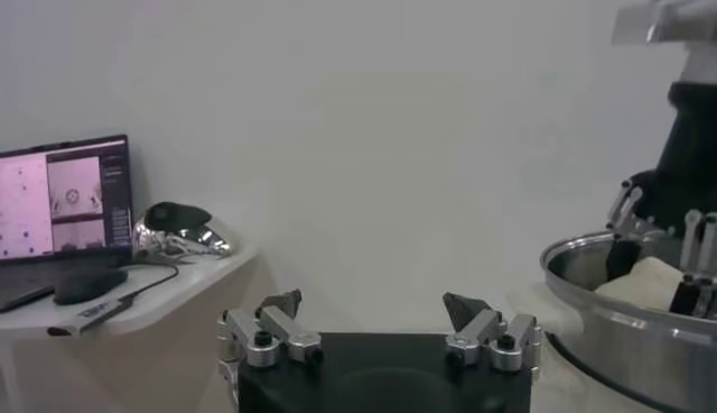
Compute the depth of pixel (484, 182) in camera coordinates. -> 691mm
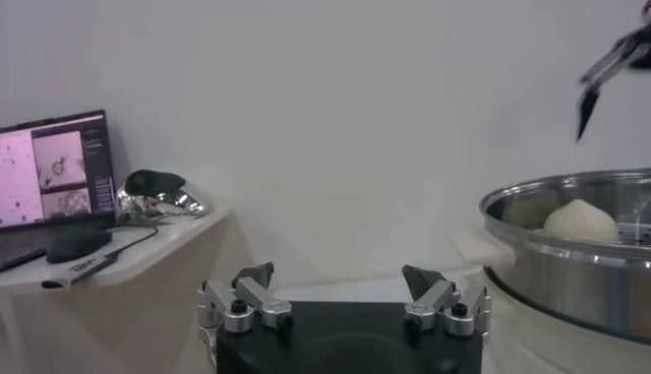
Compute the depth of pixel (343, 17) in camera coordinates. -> 685mm
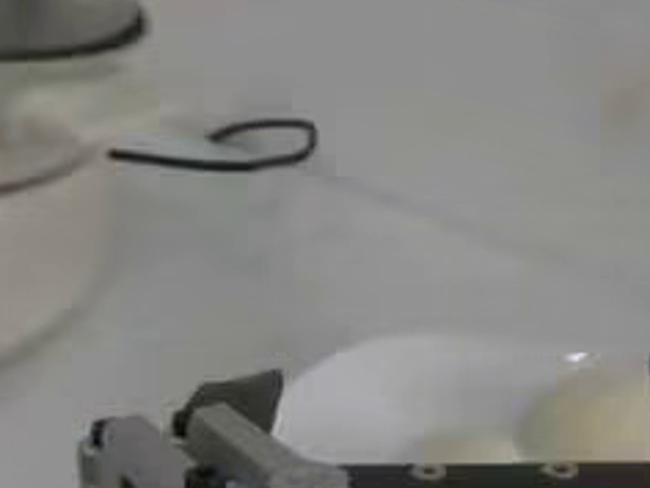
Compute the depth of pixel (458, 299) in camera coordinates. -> 661mm
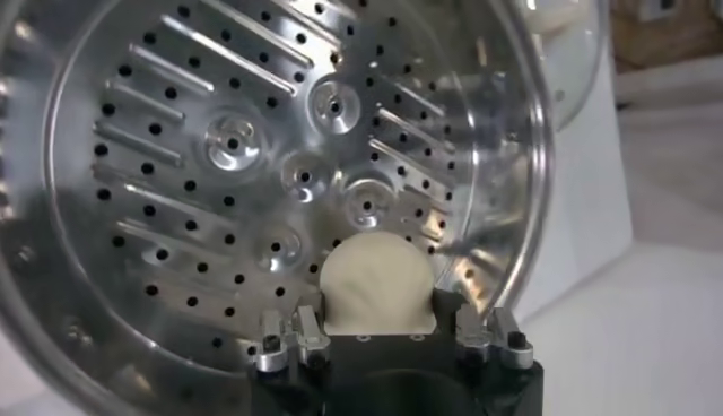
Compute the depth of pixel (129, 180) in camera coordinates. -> 213mm
